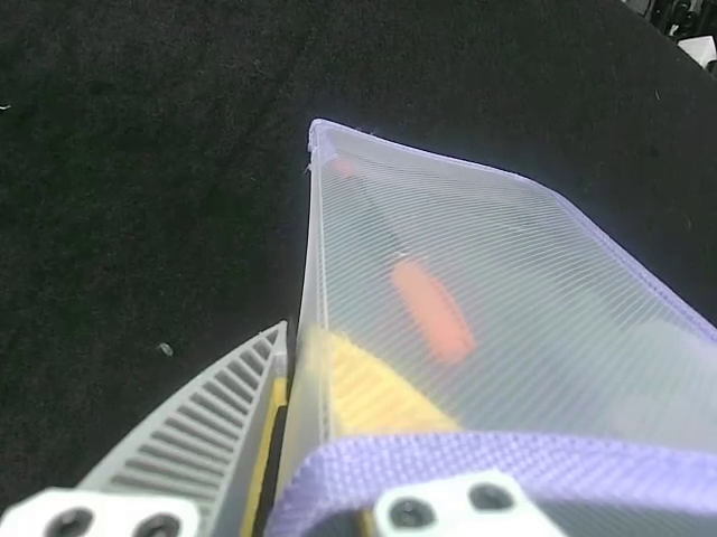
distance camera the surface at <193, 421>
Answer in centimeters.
~9.5 cm.
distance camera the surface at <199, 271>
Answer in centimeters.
~23.7 cm.
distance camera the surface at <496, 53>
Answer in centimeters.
~31.4 cm.
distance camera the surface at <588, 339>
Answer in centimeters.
~26.4 cm.
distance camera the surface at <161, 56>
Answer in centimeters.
~24.0 cm.
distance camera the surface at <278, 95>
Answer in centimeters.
~25.3 cm.
